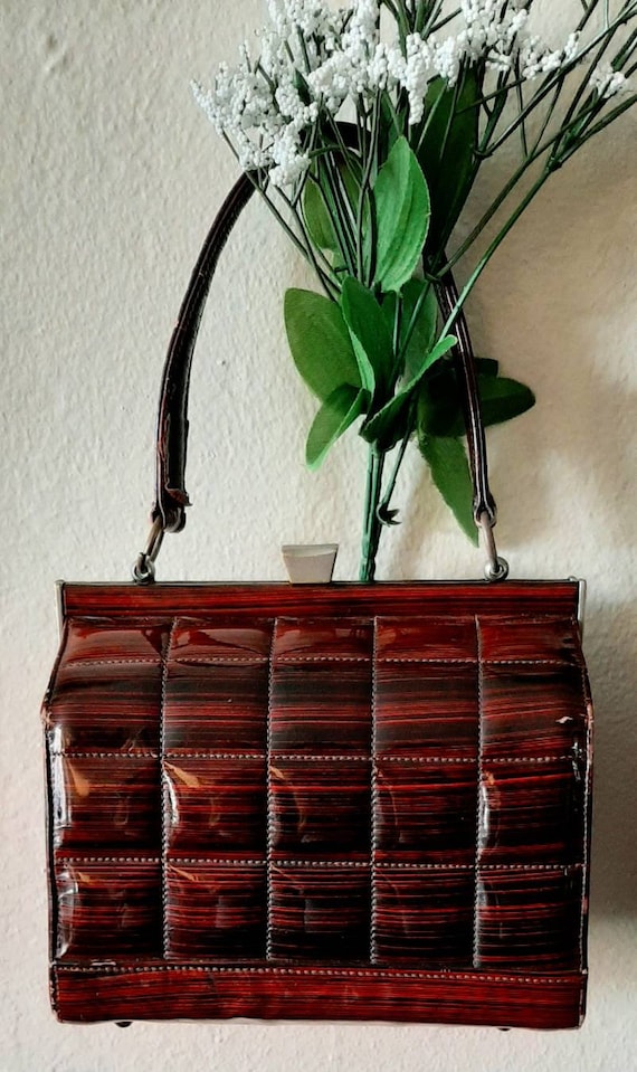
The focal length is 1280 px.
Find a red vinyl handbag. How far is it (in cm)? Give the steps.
Position in the image: (319, 780)
Edges: (64, 586), (580, 995)
Apparent size = √((580 − 64)² + (995 − 586)²) = 658 px
True size ≈ 29.3 cm
Distance = focal length × true size ÷ apparent size = 1280 × 29.3 ÷ 658 = 57.0 cm
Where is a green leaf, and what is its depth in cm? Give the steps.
Position in the image: (448, 150)
Edges: (439, 250), (466, 69)
Apparent size = √((466 − 439)² + (250 − 69)²) = 183 px
True size ≈ 8.5 cm
Distance = focal length × true size ÷ apparent size = 1280 × 8.5 ÷ 183 = 59.5 cm
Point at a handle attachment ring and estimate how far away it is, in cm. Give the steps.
Position in the image: (494, 558)
Edges: (483, 511), (497, 581)
Apparent size = √((497 − 483)² + (581 − 511)²) = 71 px
True size ≈ 3.4 cm
Distance = focal length × true size ÷ apparent size = 1280 × 3.4 ÷ 71 = 61.3 cm
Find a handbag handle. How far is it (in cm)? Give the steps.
Position in the image: (180, 392)
Edges: (163, 379), (485, 439)
Apparent size = √((485 − 163)² + (439 − 379)²) = 328 px
True size ≈ 15.7 cm
Distance = focal length × true size ÷ apparent size = 1280 × 15.7 ÷ 328 = 61.3 cm
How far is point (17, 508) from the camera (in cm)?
66.0
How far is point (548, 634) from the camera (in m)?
0.584
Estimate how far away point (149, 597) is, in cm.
60.6
